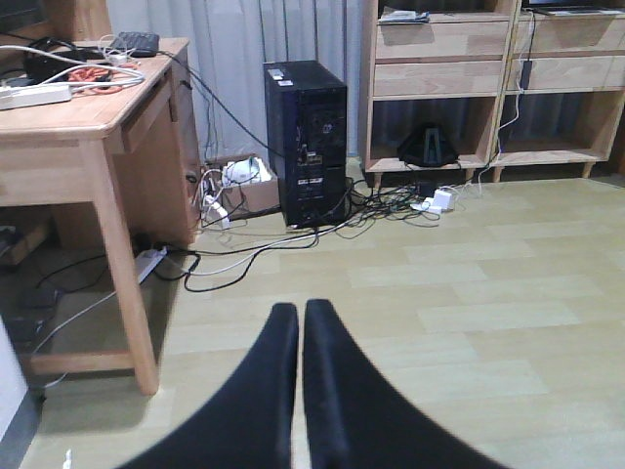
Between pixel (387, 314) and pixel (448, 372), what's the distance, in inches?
11.1 in

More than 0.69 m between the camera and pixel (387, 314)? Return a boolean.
True

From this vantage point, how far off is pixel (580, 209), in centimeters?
214.1 cm

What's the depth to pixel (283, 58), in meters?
2.365 m

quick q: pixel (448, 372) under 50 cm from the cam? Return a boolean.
False

